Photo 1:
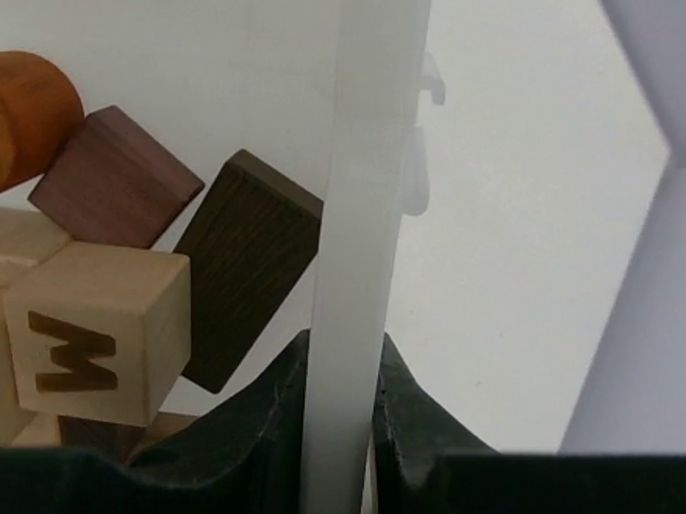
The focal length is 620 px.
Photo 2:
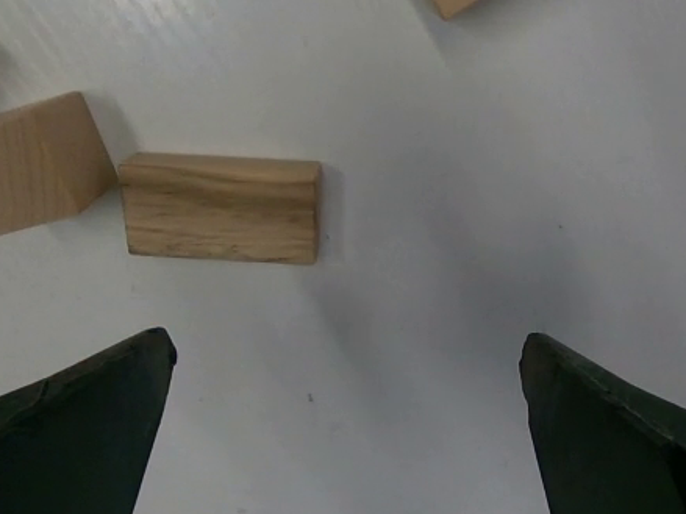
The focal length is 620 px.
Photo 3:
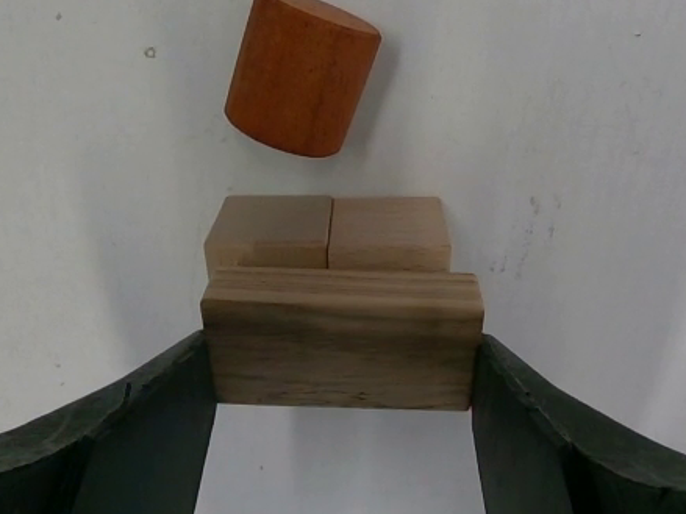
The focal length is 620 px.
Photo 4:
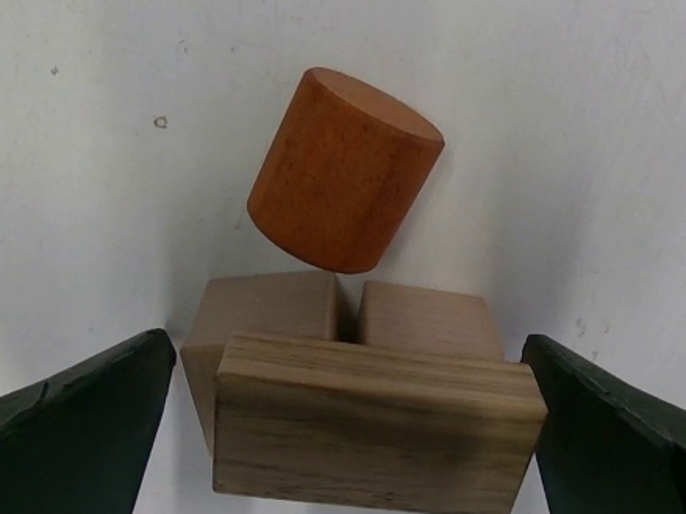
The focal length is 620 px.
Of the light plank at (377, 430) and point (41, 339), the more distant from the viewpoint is point (41, 339).
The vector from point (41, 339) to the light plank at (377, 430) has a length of 95 mm.
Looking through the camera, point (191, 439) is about 170 mm away.
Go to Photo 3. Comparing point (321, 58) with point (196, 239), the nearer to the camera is point (321, 58).
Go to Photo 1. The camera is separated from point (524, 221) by 441 mm.
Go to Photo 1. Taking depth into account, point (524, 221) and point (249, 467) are 400 mm apart.
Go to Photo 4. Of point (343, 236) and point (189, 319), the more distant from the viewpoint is point (189, 319).
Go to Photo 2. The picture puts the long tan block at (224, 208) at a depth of 187 mm.
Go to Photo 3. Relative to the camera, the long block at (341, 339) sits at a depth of 133 mm.
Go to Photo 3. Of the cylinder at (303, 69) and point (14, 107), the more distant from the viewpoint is point (14, 107).
